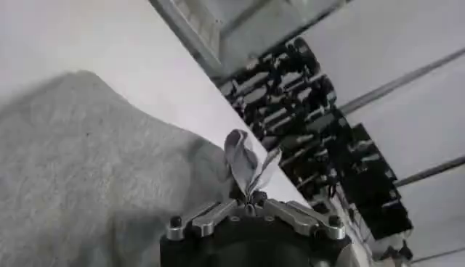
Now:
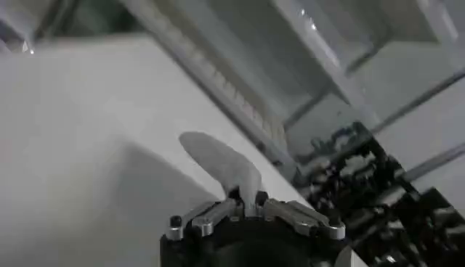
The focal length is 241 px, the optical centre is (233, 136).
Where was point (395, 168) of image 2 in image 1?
[328, 90]
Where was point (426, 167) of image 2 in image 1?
[359, 103]
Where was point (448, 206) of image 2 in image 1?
[368, 139]
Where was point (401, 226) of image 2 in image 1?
[326, 154]
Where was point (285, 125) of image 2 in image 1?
[222, 32]
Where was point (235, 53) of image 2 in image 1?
out of view
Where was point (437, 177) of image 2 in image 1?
[365, 113]
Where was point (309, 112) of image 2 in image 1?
[249, 18]
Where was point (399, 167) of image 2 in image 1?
[332, 90]
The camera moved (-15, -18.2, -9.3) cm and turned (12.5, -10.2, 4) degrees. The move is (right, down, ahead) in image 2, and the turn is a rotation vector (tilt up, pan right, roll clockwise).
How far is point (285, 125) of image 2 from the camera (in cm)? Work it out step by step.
Same point in image 1: (222, 32)
Lens distortion: small
With the camera's turn undone = (222, 32) rotated by (-12.5, 10.2, -4) degrees = (259, 89)
Shift in y = 89 − 125 = -36 px
Pixels from centre = 89 − 136 = -47 px
Depth = (focal length × move down − pixels from centre × move ahead) ÷ shift = (241 × (-18.2) − (-47) × (-9.3)) ÷ (-36) = (-4386.2 − 437.1) ÷ (-36) = -4823.3 ÷ (-36) = 134.0 cm
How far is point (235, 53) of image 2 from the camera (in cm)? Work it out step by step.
Same point in image 1: out of view, so can't triangulate
Estimated depth ≈ 120.3 cm
